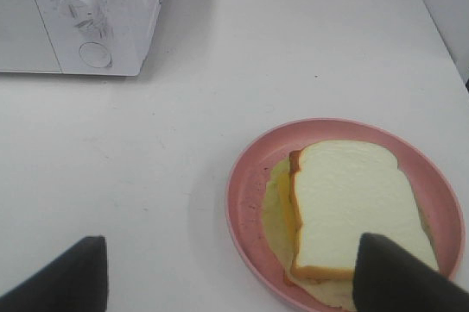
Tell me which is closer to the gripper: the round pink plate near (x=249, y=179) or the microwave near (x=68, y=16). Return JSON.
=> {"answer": "round pink plate"}
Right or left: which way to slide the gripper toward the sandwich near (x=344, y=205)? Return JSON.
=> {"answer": "right"}
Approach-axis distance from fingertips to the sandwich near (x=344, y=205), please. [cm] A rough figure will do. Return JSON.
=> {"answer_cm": 22}
